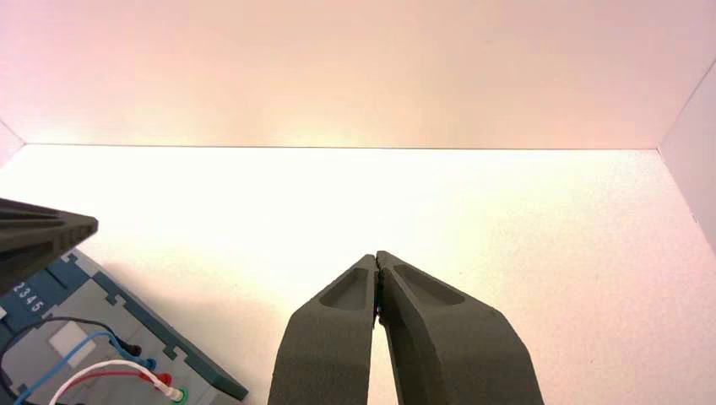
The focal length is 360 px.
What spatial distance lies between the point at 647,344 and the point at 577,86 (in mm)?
302

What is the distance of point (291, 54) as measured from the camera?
468mm

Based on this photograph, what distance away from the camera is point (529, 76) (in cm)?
44.4

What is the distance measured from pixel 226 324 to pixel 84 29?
1.445ft

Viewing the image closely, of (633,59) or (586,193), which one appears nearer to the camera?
(633,59)

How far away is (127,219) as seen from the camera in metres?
0.541

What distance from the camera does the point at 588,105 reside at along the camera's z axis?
1.517ft

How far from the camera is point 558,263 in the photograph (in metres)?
0.413

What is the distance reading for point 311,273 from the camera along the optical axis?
44.5cm

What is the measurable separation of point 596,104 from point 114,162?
75.9 cm

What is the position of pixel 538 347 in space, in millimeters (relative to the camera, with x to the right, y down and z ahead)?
(188, 144, 360)

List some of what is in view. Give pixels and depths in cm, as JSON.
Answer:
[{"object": "box", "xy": [93, 359], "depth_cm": 32.3}]

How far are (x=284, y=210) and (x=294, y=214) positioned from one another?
0.018 metres

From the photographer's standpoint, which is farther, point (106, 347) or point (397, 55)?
point (397, 55)

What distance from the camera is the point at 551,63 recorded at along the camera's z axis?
0.428 m

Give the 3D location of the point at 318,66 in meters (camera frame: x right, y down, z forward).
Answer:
(-0.045, -0.184, 0.475)

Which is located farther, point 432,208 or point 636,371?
point 432,208

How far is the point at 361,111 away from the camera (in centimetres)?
52.1
